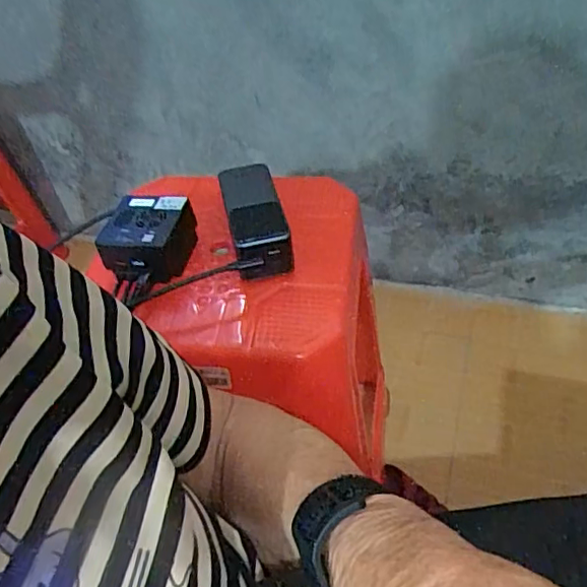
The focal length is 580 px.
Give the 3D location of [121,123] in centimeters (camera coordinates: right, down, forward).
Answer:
(-36.2, -35.7, 122.3)

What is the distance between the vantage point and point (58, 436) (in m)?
0.217

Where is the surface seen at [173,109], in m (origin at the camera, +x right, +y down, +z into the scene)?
(-0.241, -0.370, 1.167)

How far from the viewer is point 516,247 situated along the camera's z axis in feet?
3.580

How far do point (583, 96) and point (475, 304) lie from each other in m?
0.450

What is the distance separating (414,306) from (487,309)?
0.146 meters

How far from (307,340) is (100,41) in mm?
895

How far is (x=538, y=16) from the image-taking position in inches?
32.60

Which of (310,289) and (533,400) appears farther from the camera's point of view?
(533,400)

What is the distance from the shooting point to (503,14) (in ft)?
2.798

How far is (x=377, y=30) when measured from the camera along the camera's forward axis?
955 millimetres

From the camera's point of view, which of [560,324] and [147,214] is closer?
[147,214]

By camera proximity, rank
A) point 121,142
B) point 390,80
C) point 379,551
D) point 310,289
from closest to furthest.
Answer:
1. point 379,551
2. point 310,289
3. point 390,80
4. point 121,142

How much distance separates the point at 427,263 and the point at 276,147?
0.383m

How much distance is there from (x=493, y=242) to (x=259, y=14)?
1.938 ft

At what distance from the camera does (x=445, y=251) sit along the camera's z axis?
1.158 meters

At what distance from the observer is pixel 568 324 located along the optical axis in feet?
3.692

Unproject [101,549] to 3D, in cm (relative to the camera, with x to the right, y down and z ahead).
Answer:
(-7.2, 9.6, 21.7)

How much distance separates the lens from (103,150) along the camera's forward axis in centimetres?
127.0

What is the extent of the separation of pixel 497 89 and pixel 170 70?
60.1cm

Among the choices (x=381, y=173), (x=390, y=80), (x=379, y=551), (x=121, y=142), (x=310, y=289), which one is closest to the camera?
(x=379, y=551)

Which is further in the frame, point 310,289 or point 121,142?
point 121,142

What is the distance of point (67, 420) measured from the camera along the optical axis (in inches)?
8.66
